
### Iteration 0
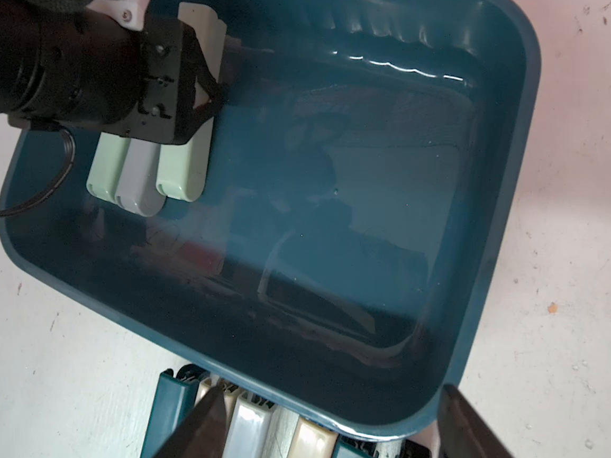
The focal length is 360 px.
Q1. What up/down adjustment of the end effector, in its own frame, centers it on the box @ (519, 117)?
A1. Moving 4.1cm up aligns it.

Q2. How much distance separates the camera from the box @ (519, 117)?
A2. The depth is 18.9cm.


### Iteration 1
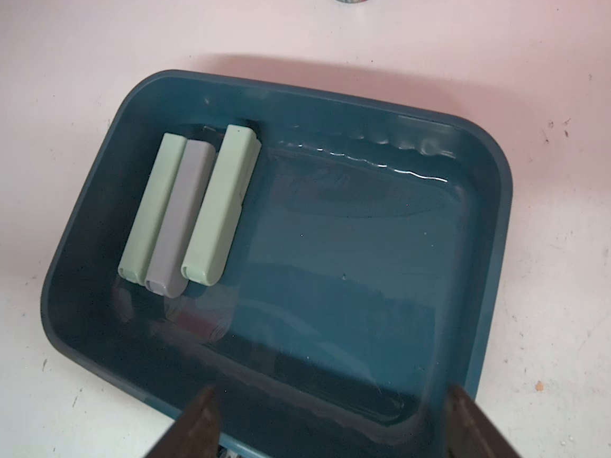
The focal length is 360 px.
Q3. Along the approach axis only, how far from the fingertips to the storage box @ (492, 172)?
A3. Close to 17.4cm.

